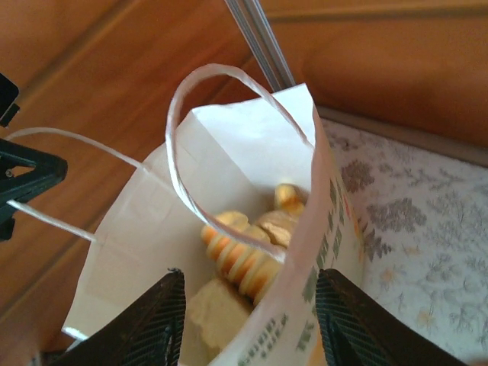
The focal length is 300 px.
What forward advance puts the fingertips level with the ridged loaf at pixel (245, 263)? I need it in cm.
~13.7 cm
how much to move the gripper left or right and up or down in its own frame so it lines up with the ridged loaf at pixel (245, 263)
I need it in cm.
left by 0.2 cm, down by 11.2 cm
